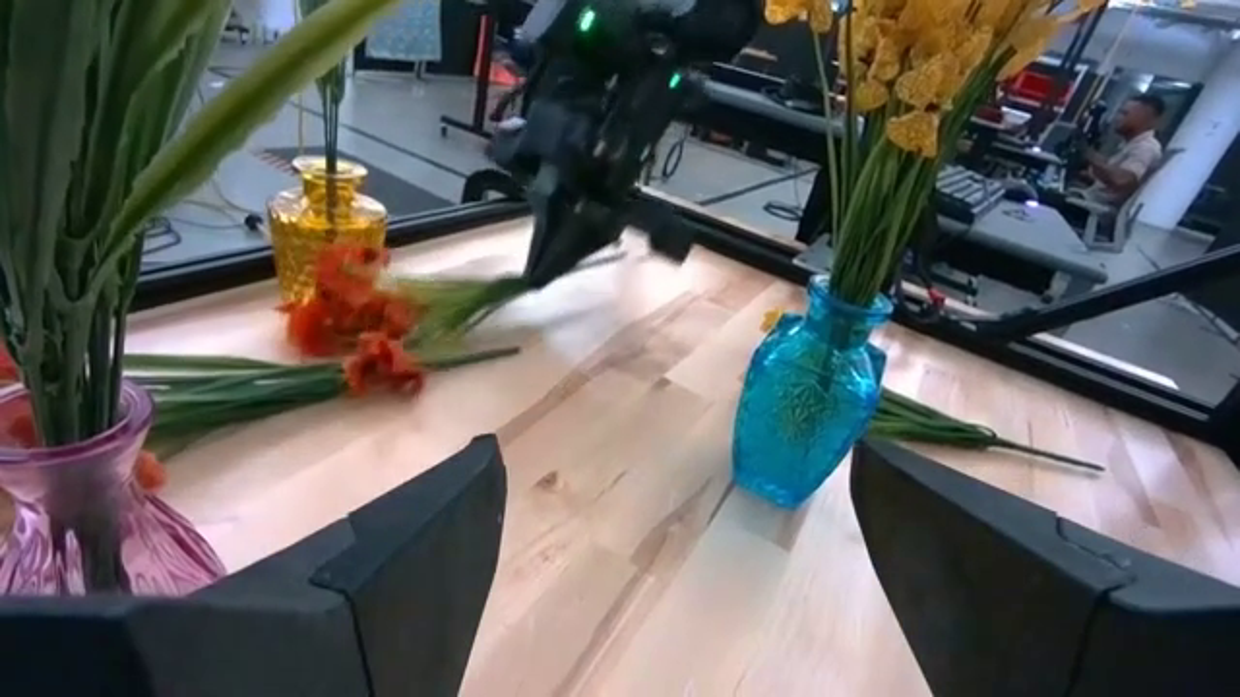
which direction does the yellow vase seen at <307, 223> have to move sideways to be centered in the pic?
right

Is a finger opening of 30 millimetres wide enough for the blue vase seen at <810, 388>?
No.

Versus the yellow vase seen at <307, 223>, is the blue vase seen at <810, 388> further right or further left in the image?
right

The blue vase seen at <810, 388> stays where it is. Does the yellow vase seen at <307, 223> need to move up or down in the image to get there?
down

